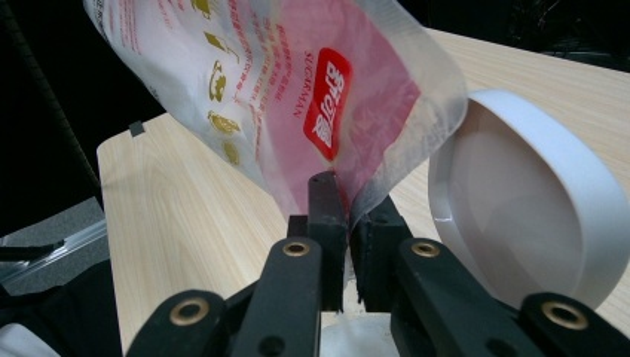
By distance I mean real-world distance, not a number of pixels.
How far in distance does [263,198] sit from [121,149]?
0.924 ft

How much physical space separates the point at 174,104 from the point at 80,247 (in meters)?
1.338

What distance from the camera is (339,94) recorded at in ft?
0.321

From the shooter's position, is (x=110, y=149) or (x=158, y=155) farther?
(x=110, y=149)

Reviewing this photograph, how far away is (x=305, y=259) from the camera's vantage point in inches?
2.69

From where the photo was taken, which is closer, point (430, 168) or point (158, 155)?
point (430, 168)

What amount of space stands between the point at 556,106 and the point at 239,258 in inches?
15.05

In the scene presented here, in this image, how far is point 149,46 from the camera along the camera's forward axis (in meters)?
0.163

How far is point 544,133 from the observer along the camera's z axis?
0.270ft

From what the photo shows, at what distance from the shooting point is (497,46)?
0.489 meters

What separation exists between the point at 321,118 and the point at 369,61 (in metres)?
0.032

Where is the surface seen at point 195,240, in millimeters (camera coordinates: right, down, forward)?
(-120, 62, 324)

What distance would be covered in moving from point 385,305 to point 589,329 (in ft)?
0.136

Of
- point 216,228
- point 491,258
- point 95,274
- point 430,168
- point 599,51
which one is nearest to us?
point 491,258

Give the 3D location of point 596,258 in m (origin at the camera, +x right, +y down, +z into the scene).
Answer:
(0.068, 0.019, 0.077)

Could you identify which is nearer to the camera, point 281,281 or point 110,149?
point 281,281

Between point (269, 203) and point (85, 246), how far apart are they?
120.6cm

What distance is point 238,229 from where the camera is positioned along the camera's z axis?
0.323 metres

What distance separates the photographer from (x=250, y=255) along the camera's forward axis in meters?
0.298

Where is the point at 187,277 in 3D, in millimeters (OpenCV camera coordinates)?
(-115, 90, 293)

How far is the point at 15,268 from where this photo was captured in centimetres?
118.1

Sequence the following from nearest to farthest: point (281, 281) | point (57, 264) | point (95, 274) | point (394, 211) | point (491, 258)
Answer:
point (281, 281)
point (394, 211)
point (491, 258)
point (95, 274)
point (57, 264)

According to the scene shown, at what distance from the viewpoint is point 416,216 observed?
0.959 feet
